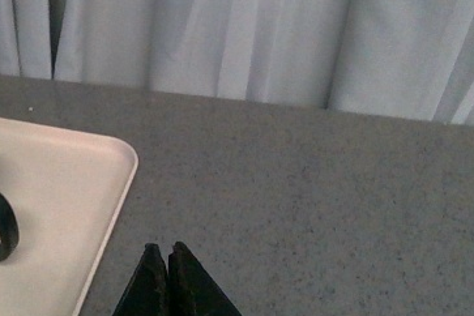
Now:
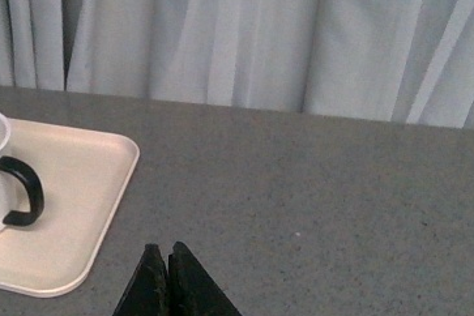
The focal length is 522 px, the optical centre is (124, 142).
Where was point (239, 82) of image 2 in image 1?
[256, 72]
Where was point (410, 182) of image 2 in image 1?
[461, 199]
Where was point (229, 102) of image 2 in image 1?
[243, 95]
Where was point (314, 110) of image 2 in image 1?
[342, 105]
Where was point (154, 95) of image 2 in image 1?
[156, 86]
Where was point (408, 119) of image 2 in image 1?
[453, 118]
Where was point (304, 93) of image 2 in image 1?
[331, 85]
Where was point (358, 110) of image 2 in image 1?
[394, 107]
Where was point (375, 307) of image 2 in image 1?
out of view
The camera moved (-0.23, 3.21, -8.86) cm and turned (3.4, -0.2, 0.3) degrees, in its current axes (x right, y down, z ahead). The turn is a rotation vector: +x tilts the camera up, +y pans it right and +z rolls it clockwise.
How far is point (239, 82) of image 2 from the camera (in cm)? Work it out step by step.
Match in image 1: (256, 72)
Lens distortion: small
With the camera's turn undone = (256, 72) rotated by (-3.4, 0.2, -0.3) degrees = (257, 103)
Shift in y = 103 - 82 = 21 px
Pixels from centre = 103 - 142 = -39 px
Depth = (focal length * move down - pixels from centre * move ahead) / shift = (522 * 3.21 - (-39) * (-8.86)) / 21 = (1675.62 - 345.54) / 21 = 1330.08 / 21 = 63.3 cm
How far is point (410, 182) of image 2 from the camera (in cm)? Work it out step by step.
Match in image 1: (461, 199)
Lens distortion: small
With the camera's turn undone = (461, 199) rotated by (-3.4, 0.2, -0.3) degrees = (467, 229)
Shift in x = 467 - 410 = 57 px
Pixels from centre = 467 - 124 = 343 px
Depth = (focal length * move right - pixels from centre * move ahead) / shift = (522 * (-0.23) - 343 * (-8.86)) / 57 = (-120.06 - (-3038.98)) / 57 = 2918.92 / 57 = 51.2 cm
